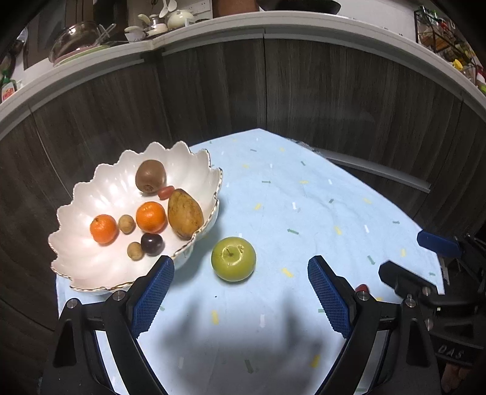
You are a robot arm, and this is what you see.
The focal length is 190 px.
**Question:** To set a sponge in the same half of the image as the kiwi, should the robot put it in the right or left half?
A) left
B) right
**Answer:** A)

**Question:** A rope from the camera is just long enough to reach the kiwi. Would it reach the green apple too?
A) no
B) yes
**Answer:** B)

**Question:** Suppose a fan blew on the kiwi from the side that faces the centre of the picture. Which way would it get pushed, left or right?
A) right
B) left
**Answer:** B)

**Question:** Mirror this picture across its horizontal midline: is the white scalloped bowl @ (91, 273) now right or left of centre?
A) right
B) left
**Answer:** B)

